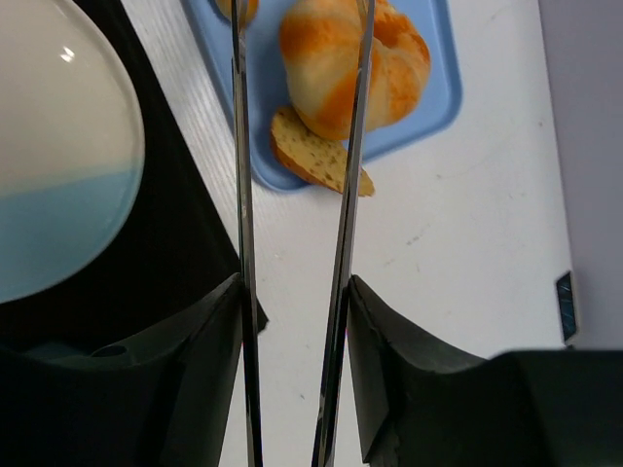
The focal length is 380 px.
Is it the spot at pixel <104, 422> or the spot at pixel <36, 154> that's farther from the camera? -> spot at pixel <36, 154>
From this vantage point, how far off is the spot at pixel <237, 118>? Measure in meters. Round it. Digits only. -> 0.29
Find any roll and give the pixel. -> <311, 58>
